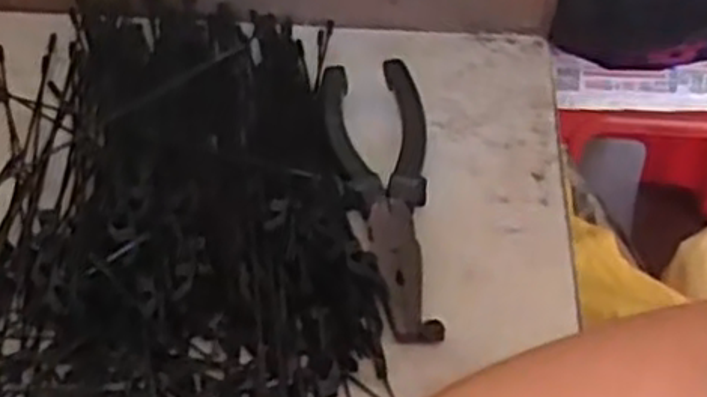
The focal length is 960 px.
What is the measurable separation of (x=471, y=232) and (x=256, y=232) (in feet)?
0.346

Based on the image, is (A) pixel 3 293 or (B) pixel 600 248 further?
(B) pixel 600 248

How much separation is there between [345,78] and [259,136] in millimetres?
71

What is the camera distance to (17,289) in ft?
1.375

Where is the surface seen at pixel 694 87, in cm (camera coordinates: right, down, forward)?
(34.4, -11.2, 99.2)

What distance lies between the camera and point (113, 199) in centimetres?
44.8

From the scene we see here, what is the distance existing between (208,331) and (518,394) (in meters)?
0.153

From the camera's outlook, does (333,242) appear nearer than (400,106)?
Yes

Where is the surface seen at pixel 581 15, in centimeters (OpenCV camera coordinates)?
(21.4, -17.2, 91.9)

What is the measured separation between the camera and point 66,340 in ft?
1.309

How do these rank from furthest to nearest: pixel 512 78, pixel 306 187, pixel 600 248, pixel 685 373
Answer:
pixel 600 248 > pixel 512 78 > pixel 306 187 > pixel 685 373

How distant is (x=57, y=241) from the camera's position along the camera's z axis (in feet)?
1.439

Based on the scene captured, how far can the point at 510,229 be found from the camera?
1.531 ft

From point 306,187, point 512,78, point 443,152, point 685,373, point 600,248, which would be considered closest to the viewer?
point 685,373

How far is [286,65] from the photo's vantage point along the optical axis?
1.794ft

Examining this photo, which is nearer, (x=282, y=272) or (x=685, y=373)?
(x=685, y=373)

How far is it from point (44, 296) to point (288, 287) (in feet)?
0.349

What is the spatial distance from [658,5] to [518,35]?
40.3 centimetres

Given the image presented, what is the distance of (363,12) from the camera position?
584 mm

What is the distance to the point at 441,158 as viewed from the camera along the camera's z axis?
499 millimetres

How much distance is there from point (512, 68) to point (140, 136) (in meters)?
0.220

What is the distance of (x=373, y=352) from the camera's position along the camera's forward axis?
0.404m

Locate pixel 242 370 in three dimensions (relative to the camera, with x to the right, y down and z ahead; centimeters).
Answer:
(-4.6, 7.2, 40.0)
